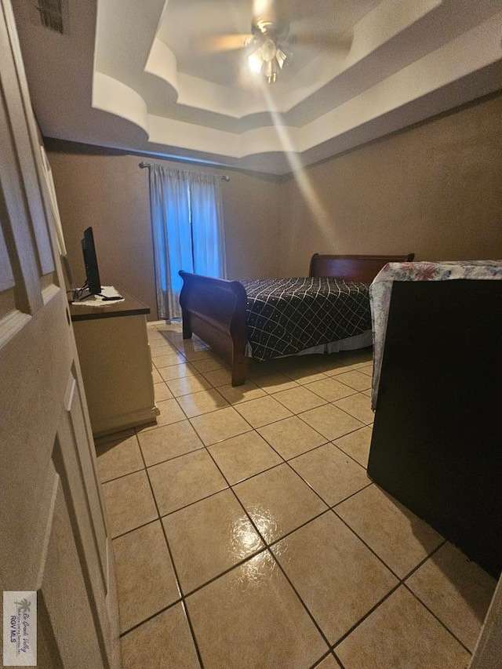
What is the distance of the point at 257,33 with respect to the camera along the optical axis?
236 cm

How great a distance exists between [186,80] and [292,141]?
61.4 inches

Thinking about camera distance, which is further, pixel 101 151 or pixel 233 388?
pixel 101 151

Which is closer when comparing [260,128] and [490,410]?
[490,410]

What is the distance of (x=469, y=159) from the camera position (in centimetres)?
264

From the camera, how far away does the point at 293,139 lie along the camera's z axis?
3904 mm

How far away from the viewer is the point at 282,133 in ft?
12.8

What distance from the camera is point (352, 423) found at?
70.5 inches

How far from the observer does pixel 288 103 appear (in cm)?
338

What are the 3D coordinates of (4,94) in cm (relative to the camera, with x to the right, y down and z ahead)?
(-38, -37, 42)

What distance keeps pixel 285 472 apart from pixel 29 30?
3.09 meters

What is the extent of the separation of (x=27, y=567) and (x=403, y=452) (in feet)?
4.22

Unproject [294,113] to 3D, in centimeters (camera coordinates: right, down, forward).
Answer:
(56, -285, 349)

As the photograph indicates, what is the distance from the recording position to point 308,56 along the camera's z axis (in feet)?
9.14

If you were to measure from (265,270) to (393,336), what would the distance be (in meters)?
4.23

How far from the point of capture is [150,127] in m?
3.42

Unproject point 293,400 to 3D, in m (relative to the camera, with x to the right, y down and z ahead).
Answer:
(0.33, 0.50, 2.07)

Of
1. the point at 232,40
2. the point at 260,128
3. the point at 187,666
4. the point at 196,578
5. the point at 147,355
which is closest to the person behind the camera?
the point at 187,666

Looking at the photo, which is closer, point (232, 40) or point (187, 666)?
point (187, 666)

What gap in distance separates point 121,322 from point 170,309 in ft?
8.75

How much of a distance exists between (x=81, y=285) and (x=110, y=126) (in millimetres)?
1940

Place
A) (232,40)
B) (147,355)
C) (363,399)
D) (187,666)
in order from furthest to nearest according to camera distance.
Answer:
(232,40) → (363,399) → (147,355) → (187,666)

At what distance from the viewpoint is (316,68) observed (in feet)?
9.47
